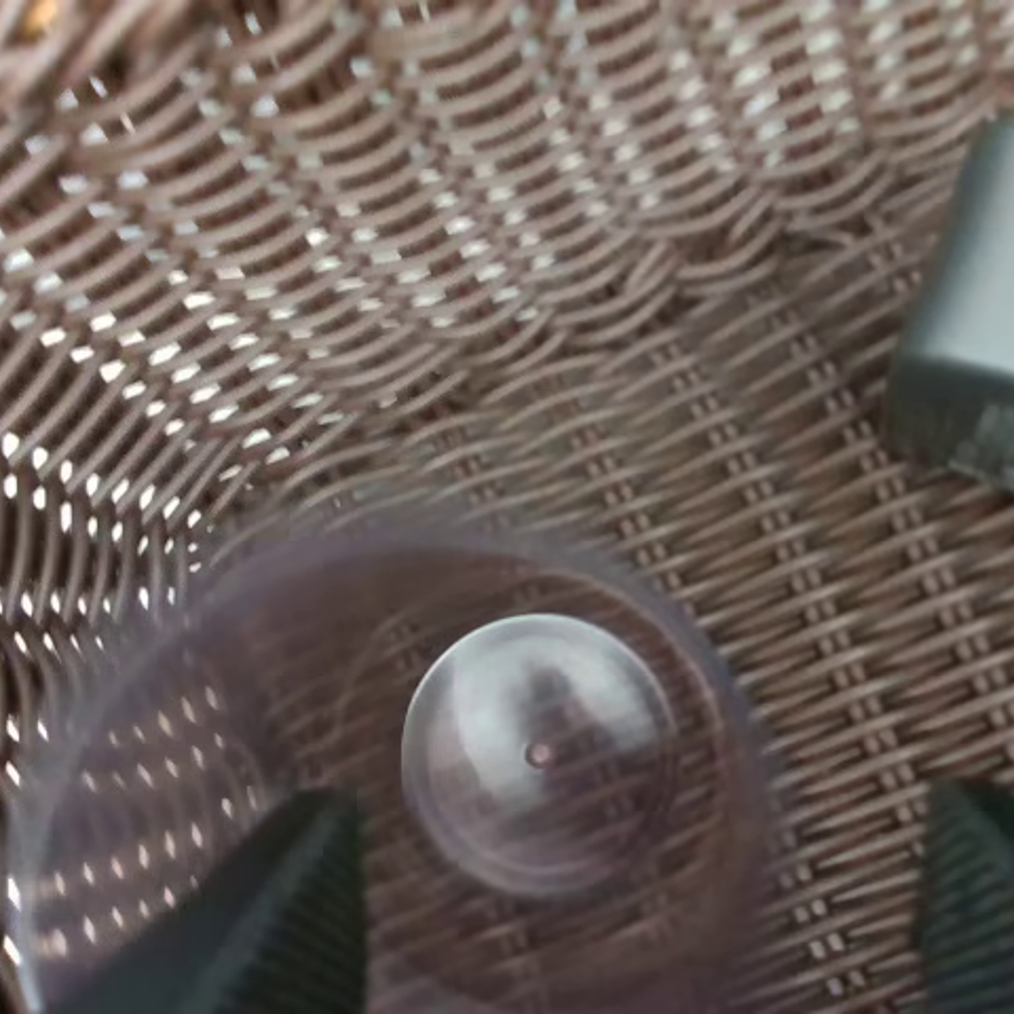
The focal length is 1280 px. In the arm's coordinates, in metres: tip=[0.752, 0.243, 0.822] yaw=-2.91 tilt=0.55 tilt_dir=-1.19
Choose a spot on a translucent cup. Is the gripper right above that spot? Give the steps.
Translucent cup: pixel (531, 740)
Where the gripper would land: (673, 776)
Gap right in the image ≈ -0.024 m
Gap up in the image ≈ 0.006 m
Image right, in the arm's axes = (cos(yaw), sin(yaw)) = (cos(-2.91), sin(-2.91)) = (-0.973, -0.230)
Image up, in the arm's axes = (-sin(yaw), cos(yaw)) = (0.230, -0.973)
Move = gap right × image right + gap up × image up = -0.024 × (-0.973, -0.230) + 0.006 × (0.230, -0.973) = (0.025, 0.000) m
Target = tip + move = (0.752, 0.243) + (0.025, 0.000) = (0.777, 0.243) m
Distance to move = √(0.025² + 0.000²) = 0.025 m
Lined up (within 0.02 m)? 0.025 ≥ 0.02, so no
